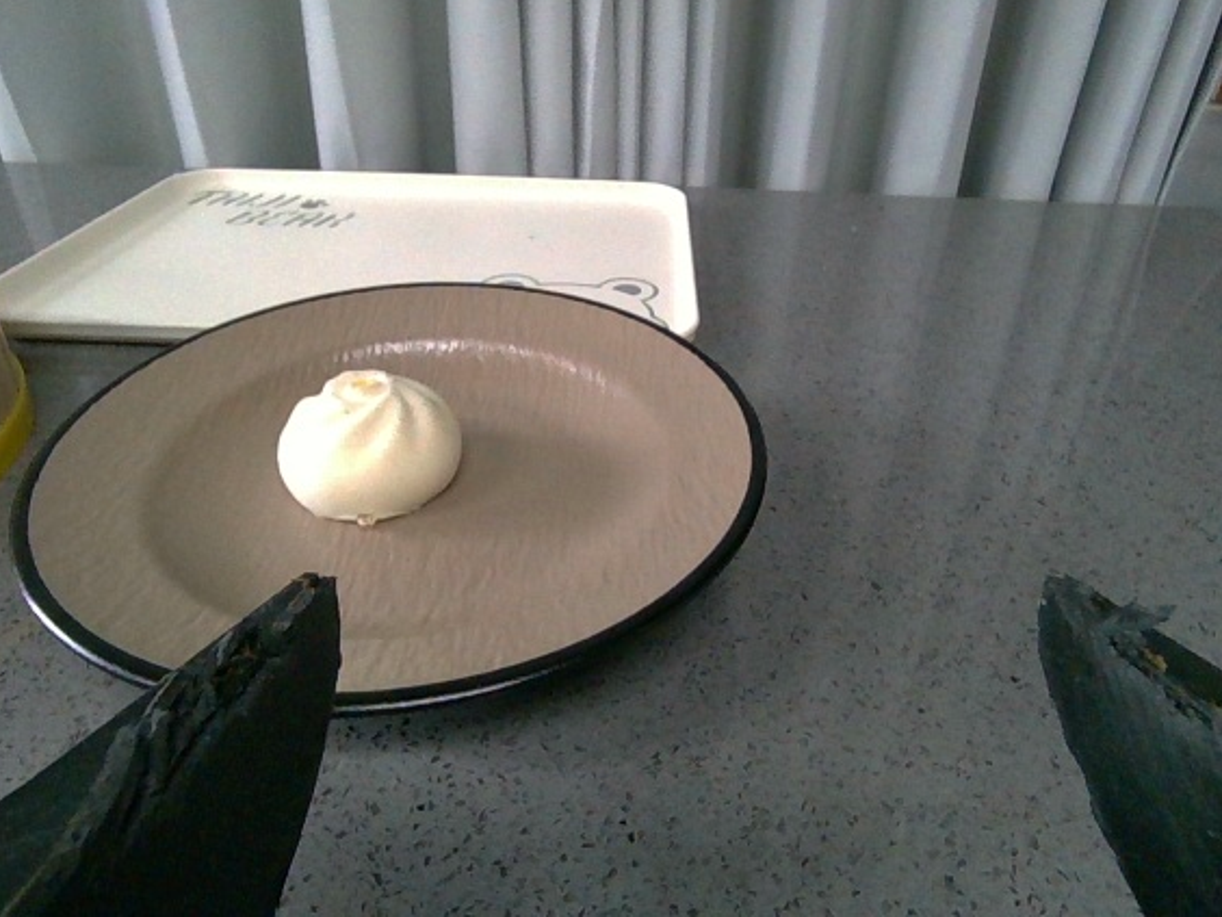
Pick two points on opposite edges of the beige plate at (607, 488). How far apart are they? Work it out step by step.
Actual size: about 21.1 cm
Edge pixels: (15, 554), (760, 440)
Apparent size = sqrt((760 - 15)^2 + (554 - 440)^2) = 754 px
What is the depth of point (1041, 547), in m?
0.308
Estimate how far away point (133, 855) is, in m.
0.063
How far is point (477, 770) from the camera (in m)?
0.224
